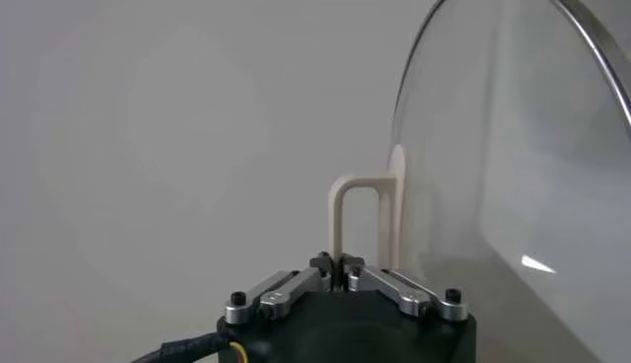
The z-distance from the camera to the lid at 514,148 is 45.6 centimetres.
The distance from the lid at 514,148 to the surface at 315,33 is 34.9 centimetres.
In camera coordinates, the surface at 226,65 has a depth of 54.8 centimetres.
The real-world distance between the surface at 498,63 and the surface at 25,155 is approximately 85.9 centimetres.
Of the surface at 315,33 and the surface at 16,143, the one in front from the camera's view is the surface at 315,33.
Seen from the camera, the surface at 498,63 lies at a depth of 49.3 centimetres.
The scene depth at the surface at 25,155 is 61.6 centimetres.
